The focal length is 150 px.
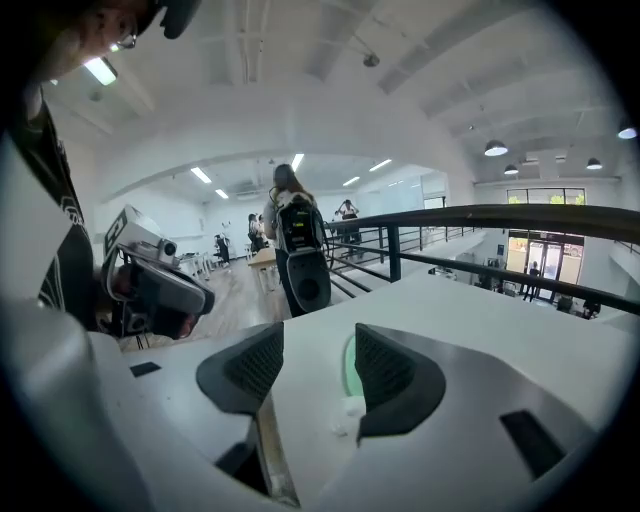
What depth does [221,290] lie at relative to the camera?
3.331 meters

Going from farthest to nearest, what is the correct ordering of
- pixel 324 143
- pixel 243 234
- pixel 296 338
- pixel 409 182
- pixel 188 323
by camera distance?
pixel 243 234, pixel 409 182, pixel 324 143, pixel 296 338, pixel 188 323

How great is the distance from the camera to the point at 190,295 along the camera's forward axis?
0.380 ft

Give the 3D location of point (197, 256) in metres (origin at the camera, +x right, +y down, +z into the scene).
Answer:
(-4.510, 0.064, 4.715)

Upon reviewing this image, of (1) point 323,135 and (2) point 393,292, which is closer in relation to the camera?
(2) point 393,292

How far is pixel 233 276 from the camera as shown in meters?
4.383

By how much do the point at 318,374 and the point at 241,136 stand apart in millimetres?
2659

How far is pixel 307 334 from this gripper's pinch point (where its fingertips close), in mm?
270

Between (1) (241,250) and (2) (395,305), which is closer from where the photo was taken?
(2) (395,305)

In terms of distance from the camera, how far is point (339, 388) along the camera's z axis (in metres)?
0.190

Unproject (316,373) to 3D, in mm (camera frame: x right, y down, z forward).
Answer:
(-5, 208, 225)

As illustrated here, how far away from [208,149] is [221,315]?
2.607 meters

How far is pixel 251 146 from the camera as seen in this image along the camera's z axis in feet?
5.896

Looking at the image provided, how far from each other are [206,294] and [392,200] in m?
6.312

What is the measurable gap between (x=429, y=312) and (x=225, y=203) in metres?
7.167

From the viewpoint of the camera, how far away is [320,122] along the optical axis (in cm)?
198.7

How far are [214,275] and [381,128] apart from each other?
637.1 cm

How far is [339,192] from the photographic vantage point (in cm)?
580.3

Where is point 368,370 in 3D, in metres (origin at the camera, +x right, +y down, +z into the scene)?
(0.030, 0.071, 0.078)

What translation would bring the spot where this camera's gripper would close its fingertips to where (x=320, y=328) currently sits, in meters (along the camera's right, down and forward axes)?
(0.009, 0.130, 0.247)

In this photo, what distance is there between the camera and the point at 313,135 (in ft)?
6.656

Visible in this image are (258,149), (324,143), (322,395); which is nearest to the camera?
(322,395)

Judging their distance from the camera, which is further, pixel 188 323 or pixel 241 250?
pixel 241 250

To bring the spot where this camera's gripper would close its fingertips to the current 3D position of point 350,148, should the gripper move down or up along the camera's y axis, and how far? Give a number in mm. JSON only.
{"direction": "up", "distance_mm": 1895}

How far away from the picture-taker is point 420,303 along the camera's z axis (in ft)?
1.214

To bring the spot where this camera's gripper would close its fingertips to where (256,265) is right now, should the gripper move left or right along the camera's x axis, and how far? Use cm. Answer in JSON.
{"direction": "left", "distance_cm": 62.7}

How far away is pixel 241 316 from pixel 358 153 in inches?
134.23
